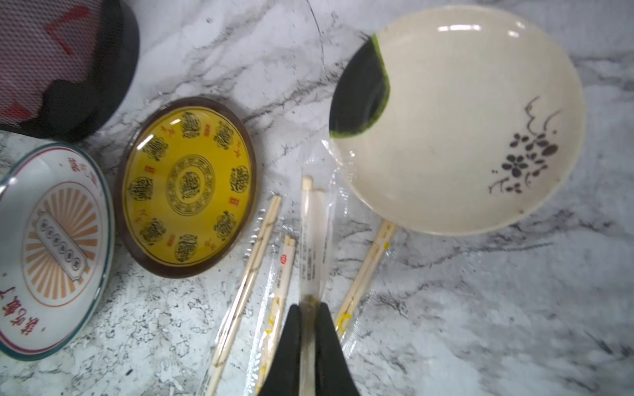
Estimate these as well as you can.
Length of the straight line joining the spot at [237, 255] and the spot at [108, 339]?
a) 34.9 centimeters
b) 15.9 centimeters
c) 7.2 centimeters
b
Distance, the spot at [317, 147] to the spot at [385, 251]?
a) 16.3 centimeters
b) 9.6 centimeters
b
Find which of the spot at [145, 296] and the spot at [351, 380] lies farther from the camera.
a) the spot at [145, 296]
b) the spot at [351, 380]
a
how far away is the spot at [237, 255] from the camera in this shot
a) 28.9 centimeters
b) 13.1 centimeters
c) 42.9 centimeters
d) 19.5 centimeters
d
